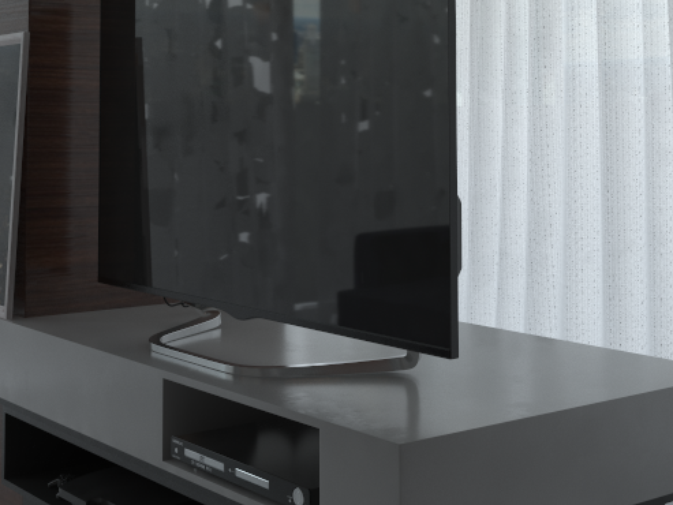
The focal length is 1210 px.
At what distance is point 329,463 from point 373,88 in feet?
2.13

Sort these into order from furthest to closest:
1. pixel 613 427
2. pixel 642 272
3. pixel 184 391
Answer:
pixel 642 272 → pixel 184 391 → pixel 613 427

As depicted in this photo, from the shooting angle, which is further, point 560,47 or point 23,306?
point 560,47

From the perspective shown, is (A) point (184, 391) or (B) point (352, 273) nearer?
(B) point (352, 273)

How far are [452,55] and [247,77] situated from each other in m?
0.59

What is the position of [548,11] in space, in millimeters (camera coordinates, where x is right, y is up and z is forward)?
(633, 715, 3562)

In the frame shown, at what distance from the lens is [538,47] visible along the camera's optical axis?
3572 mm

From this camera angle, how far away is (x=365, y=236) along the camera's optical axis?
2.20 m

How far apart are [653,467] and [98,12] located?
5.63ft

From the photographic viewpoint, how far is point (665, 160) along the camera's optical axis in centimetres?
332

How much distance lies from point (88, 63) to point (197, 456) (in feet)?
3.86

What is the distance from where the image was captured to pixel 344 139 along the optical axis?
222cm

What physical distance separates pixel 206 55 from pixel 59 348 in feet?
2.41

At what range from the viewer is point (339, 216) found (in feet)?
7.39

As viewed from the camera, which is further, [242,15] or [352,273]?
[242,15]

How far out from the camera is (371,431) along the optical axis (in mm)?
1920

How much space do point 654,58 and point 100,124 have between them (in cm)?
151

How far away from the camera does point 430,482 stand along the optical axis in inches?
74.7

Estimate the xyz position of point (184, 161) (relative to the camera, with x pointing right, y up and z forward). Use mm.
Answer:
(-335, 199, 2660)

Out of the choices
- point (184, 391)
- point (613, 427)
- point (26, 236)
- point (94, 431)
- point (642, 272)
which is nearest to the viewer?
point (613, 427)

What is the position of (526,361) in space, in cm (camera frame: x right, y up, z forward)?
(38, -21, 249)

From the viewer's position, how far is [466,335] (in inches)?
110

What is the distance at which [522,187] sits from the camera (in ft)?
12.3
